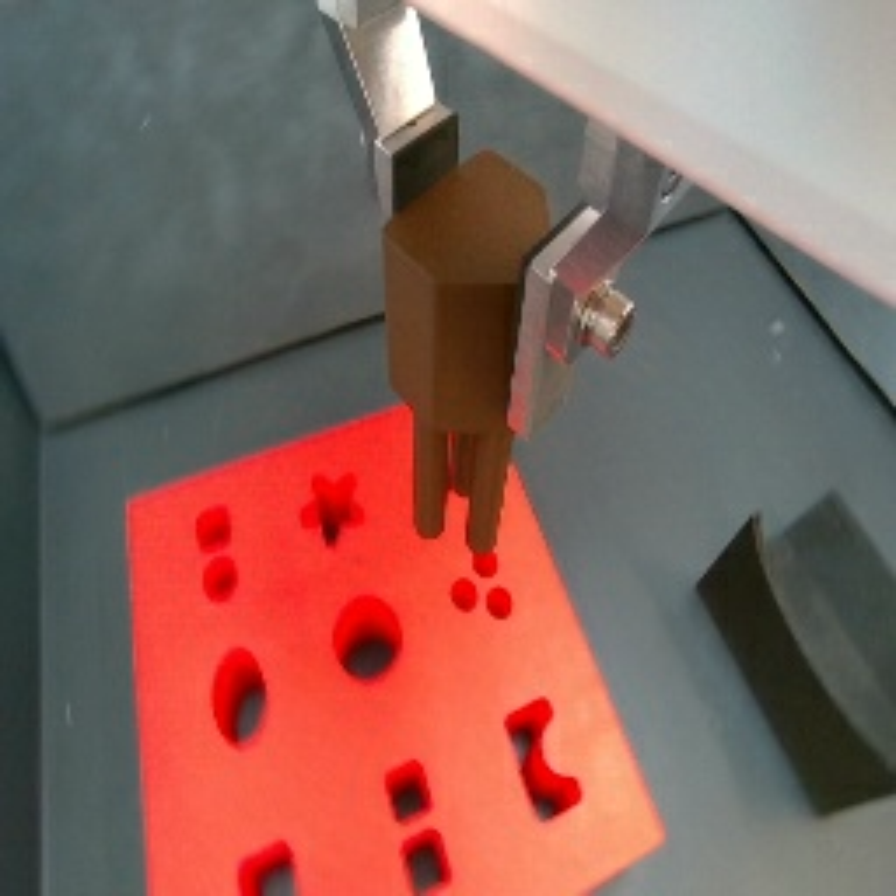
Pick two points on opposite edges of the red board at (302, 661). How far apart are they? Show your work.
Physical size ~ 23.5 cm
Edges: (139, 670), (587, 647)
Size in the image = sqrt((587 - 139)**2 + (670 - 647)**2) = 449 px
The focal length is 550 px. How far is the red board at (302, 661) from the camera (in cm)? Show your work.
Depth = focal length * physical size / size in the image = 550 * 23.5 / 449 = 28.8 cm
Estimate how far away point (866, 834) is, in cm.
31.0
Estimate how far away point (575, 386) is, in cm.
44.0
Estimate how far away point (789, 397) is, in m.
0.449
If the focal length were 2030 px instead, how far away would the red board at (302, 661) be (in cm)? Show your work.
Depth = focal length * physical size / size in the image = 2030 * 23.5 / 449 = 106.2 cm
